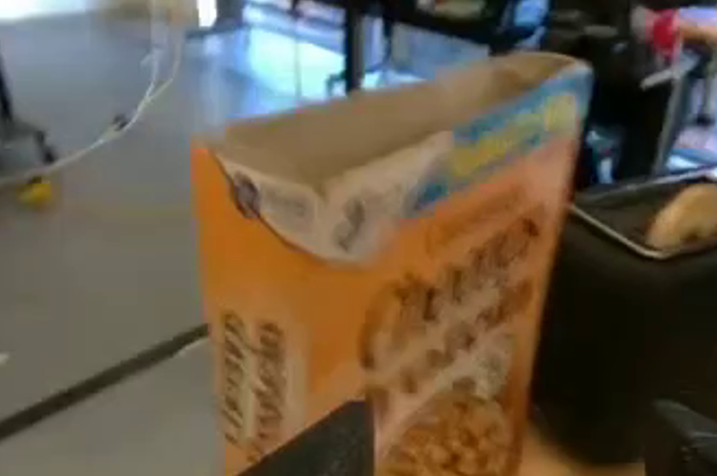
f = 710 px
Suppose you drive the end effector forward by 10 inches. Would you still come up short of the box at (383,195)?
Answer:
no
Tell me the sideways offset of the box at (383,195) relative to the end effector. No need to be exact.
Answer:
3 centimeters to the left
